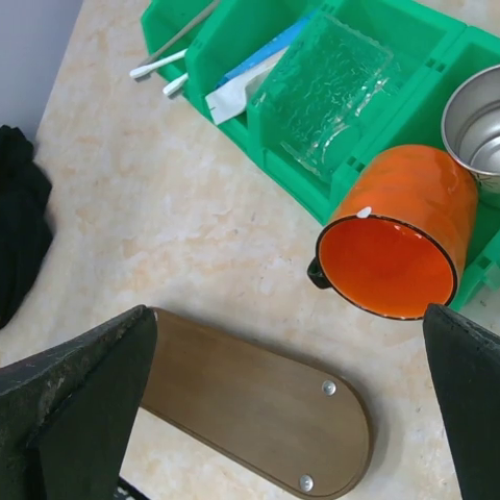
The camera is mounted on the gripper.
The real width of the orange plastic mug is roughly 0.077 metres.
The length of the orange plastic mug is about 0.114 metres.
The distance from the camera to the orange plastic mug is 0.313 metres.
